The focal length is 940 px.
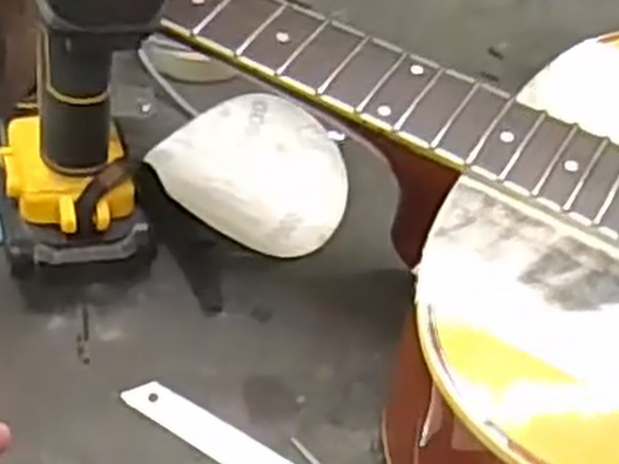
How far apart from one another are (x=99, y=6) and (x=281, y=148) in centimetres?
21.1

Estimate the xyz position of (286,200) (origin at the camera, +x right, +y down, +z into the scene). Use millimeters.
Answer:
(-14, -17, 546)

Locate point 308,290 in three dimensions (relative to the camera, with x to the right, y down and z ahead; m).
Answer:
(-0.001, 0.032, 0.505)

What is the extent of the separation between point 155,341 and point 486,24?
1.135ft

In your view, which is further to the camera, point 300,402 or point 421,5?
point 421,5

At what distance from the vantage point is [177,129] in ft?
1.919

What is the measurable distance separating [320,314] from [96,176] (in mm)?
134

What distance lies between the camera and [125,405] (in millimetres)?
450

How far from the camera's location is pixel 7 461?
0.421m

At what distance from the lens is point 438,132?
42.4cm

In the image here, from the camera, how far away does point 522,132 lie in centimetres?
43.3

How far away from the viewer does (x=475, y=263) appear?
0.385m

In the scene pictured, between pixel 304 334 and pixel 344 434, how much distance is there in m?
0.062

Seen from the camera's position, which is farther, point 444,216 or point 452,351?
point 444,216

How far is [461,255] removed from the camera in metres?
0.387

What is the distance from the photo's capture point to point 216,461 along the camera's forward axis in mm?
438

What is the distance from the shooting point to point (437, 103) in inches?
17.16

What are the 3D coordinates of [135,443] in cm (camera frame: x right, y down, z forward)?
(-8.4, 10.2, 44.1)

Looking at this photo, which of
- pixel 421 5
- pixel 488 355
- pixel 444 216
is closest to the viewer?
pixel 488 355

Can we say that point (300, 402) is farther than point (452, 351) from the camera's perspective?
Yes

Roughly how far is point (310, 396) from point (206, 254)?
107 millimetres

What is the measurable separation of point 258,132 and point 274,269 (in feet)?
0.327

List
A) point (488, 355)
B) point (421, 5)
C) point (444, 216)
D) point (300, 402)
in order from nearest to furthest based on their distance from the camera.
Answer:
point (488, 355) → point (444, 216) → point (300, 402) → point (421, 5)
